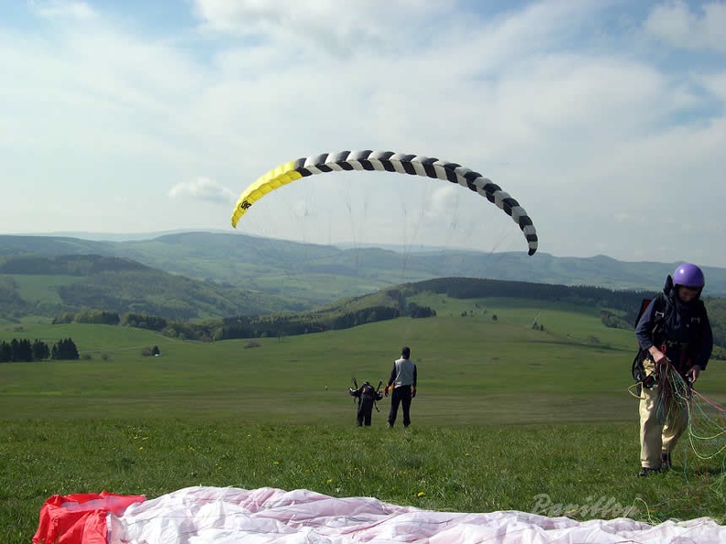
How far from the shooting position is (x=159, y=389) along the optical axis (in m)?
66.2

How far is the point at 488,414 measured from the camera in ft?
90.0

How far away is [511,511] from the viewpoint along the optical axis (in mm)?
5492

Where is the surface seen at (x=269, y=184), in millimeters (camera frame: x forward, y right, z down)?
(17641, -2501, -2330)

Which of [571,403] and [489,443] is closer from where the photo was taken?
[489,443]

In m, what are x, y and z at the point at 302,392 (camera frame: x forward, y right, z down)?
(52.62, -4.84, 9.57)

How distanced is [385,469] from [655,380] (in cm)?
360

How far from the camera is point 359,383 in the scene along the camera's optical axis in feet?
261

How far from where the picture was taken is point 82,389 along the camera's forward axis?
6881cm

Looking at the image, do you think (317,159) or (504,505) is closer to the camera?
(504,505)

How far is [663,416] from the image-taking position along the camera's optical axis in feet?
27.2

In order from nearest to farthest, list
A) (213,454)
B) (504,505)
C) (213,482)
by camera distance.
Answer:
1. (504,505)
2. (213,482)
3. (213,454)

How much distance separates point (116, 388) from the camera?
226 feet

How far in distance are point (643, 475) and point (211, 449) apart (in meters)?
6.69

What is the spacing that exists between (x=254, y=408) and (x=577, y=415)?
16.5 m

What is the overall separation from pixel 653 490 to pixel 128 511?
5.39 m

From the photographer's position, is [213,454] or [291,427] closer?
[213,454]

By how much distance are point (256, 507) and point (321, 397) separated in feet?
128

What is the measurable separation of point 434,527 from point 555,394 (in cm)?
4550

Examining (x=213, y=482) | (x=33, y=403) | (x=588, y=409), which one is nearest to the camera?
(x=213, y=482)

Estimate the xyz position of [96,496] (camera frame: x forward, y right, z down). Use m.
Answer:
(6.13, -2.46, 2.08)

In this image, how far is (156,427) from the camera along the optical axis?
1500 centimetres

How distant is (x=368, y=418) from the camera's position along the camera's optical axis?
659 inches
